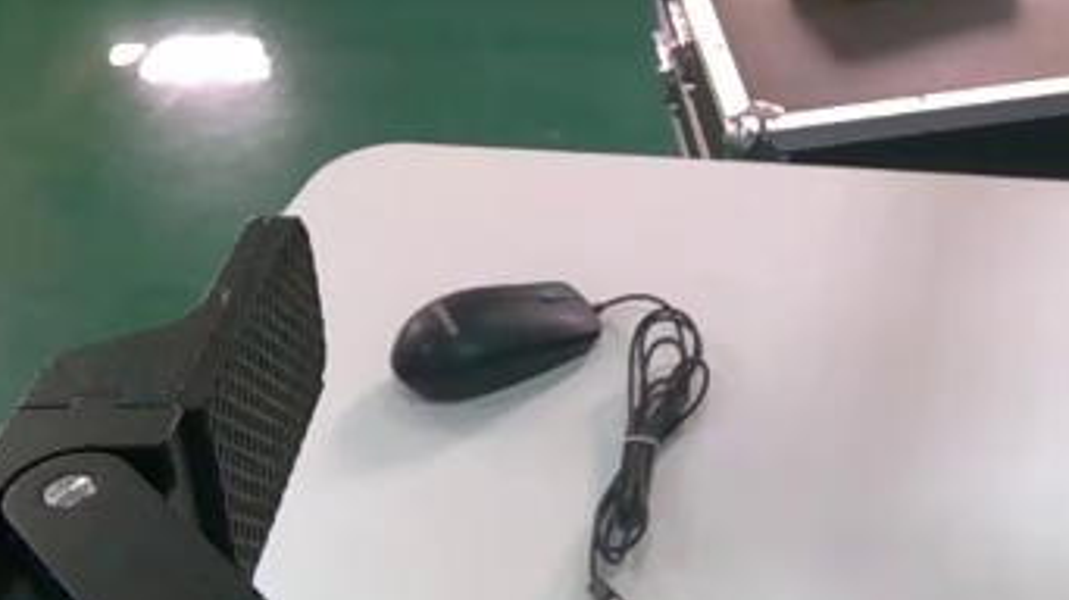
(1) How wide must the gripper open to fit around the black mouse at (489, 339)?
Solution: It measures about 53 millimeters.
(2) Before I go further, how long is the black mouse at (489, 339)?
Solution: Roughly 107 millimeters at its longest.
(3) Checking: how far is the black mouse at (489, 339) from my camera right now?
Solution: Maybe 687 millimeters.
